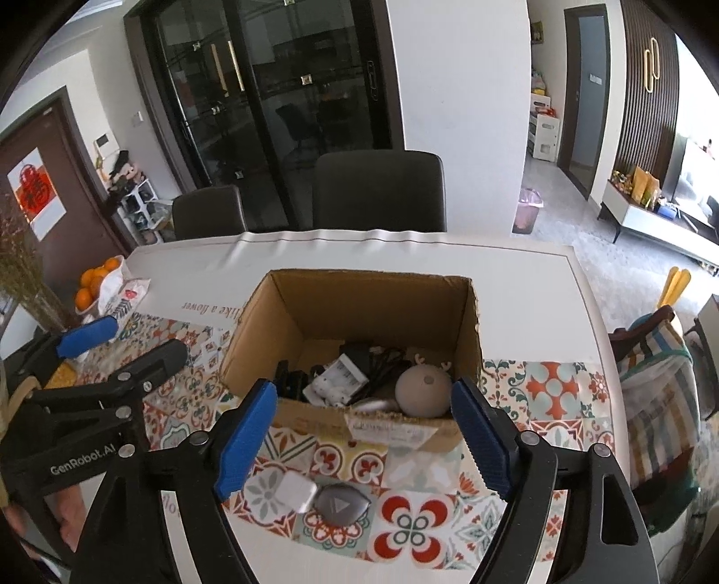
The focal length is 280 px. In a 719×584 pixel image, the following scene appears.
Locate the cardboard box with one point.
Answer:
(468,324)

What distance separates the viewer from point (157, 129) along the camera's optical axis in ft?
3.761

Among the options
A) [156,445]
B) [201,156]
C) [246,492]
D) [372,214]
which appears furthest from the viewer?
[201,156]

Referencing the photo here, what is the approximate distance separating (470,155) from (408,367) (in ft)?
3.938

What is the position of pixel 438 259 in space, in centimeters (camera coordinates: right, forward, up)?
(14.3, 51.0, 9.5)

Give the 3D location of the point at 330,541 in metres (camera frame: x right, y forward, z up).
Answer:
(-0.040, 0.240, -0.274)

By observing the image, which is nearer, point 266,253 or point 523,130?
point 266,253

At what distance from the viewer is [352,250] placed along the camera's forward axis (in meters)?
0.561

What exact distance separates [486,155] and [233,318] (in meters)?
1.272

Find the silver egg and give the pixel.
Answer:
(375, 404)

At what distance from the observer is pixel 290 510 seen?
26.9 centimetres

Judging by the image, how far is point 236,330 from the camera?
26.5 cm

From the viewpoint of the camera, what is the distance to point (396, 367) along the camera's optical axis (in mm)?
352

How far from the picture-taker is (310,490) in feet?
0.860

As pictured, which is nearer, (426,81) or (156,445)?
(156,445)

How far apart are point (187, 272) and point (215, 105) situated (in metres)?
1.356

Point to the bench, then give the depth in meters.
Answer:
[517, 279], 0.452 meters

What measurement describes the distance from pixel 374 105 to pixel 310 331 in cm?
121.7

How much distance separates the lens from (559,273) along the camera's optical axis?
1.464ft

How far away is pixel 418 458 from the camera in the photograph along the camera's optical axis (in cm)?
29.7
